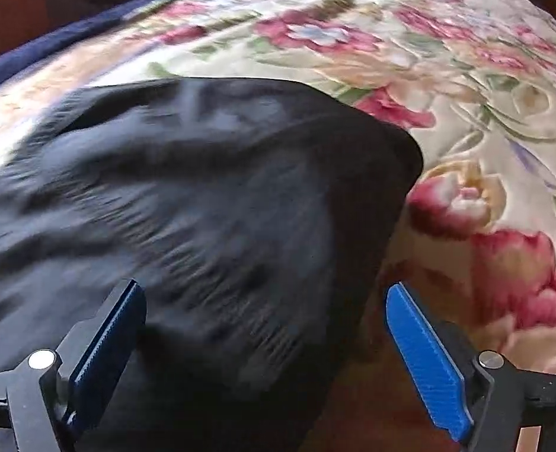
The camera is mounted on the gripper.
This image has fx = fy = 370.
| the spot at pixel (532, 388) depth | 2.4 in. |
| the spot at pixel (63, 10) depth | 33.8 in. |
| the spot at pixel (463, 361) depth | 2.9 in. |
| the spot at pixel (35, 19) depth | 30.7 in. |
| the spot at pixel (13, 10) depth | 27.2 in. |
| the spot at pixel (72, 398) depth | 2.4 in. |
